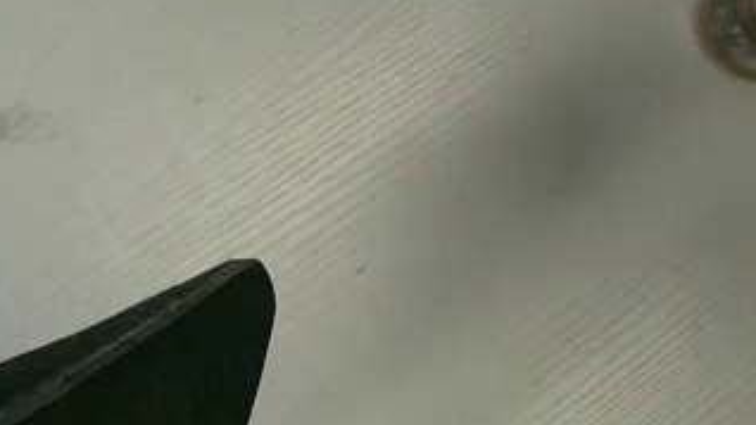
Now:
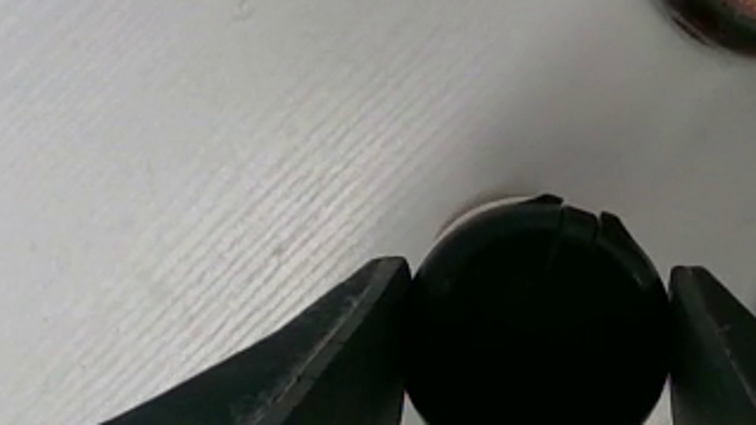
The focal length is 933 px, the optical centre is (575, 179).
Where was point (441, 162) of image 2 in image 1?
out of view
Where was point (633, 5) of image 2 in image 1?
out of view
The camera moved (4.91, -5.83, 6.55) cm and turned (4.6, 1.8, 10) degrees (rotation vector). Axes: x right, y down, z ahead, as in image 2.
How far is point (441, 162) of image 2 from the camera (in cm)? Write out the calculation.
In image 1: out of view, so can't triangulate
Depth by eye ~ 23.3 cm
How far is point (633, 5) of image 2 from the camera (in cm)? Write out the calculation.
In image 1: out of view, so can't triangulate
Depth by eye ~ 24.0 cm
